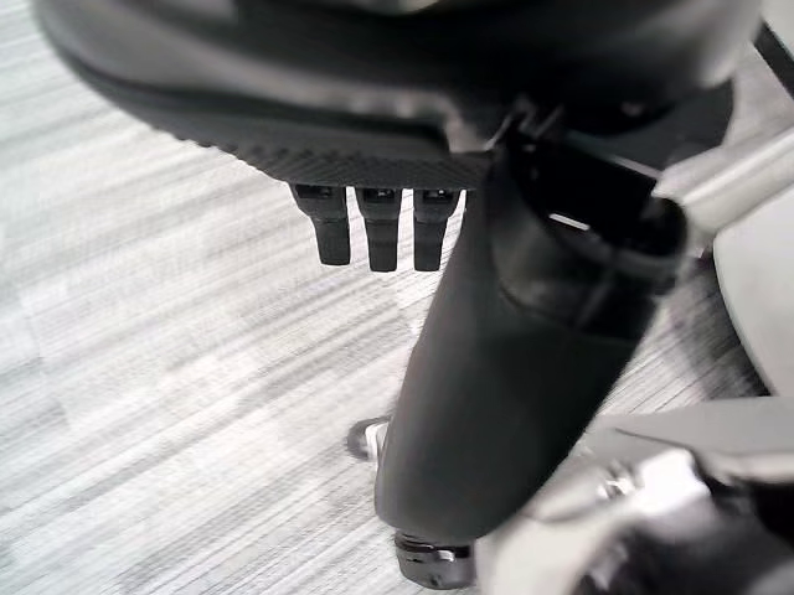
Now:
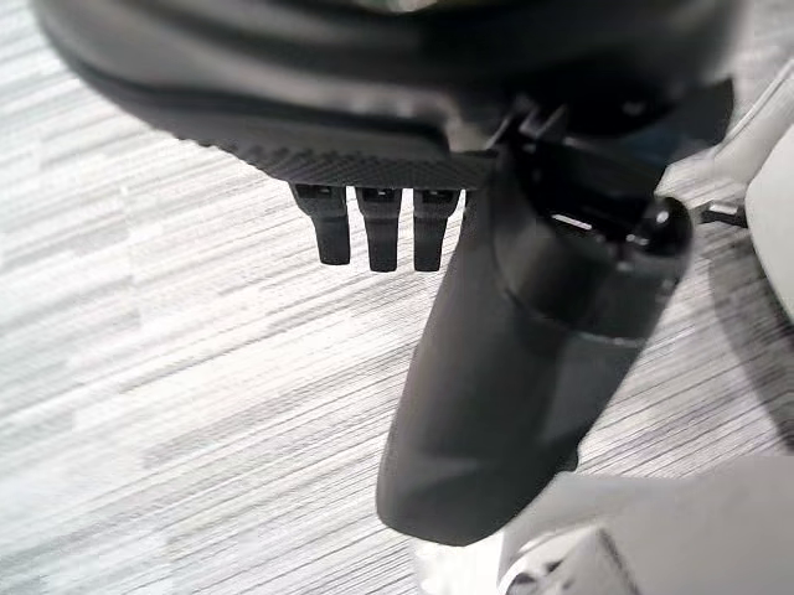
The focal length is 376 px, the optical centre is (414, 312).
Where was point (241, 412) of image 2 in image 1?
[226, 509]
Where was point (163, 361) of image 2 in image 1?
[111, 464]
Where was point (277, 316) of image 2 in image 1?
[248, 389]
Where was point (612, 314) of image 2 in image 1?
on the gripper
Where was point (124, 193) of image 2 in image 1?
[0, 241]
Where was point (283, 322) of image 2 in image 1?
[257, 395]
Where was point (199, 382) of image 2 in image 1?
[165, 483]
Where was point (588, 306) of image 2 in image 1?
on the gripper
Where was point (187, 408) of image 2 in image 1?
[158, 516]
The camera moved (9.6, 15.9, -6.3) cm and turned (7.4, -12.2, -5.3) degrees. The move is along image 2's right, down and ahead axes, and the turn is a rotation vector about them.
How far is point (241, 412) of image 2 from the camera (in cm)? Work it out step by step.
Match in image 1: (226, 509)
Lens distortion: small
Corrected for the turn = (226, 509) rotated by (-7.4, 12.2, 5.3) degrees = (289, 540)
Disparity in y = 540 − 412 = 128 px
Pixels from centre = 540 − 312 = 228 px
Depth = (focal length × move down − pixels from centre × move ahead) / disparity = (376 × 15.9 − 228 × (-6.3)) / 128 = (5978.4 − (-1436.4)) / 128 = 7414.8 / 128 = 57.9 cm
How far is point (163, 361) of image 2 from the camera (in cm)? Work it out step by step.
Match in image 1: (111, 464)
Lens distortion: small
Corrected for the turn = (111, 464) rotated by (-7.4, 12.2, 5.3) degrees = (201, 475)
Disparity in y = 475 − 361 = 114 px
Pixels from centre = 475 − 312 = 163 px
Depth = (focal length × move down − pixels from centre × move ahead) / disparity = (376 × 15.9 − 163 × (-6.3)) / 114 = (5978.4 − (-1026.9)) / 114 = 7005.3 / 114 = 61.5 cm
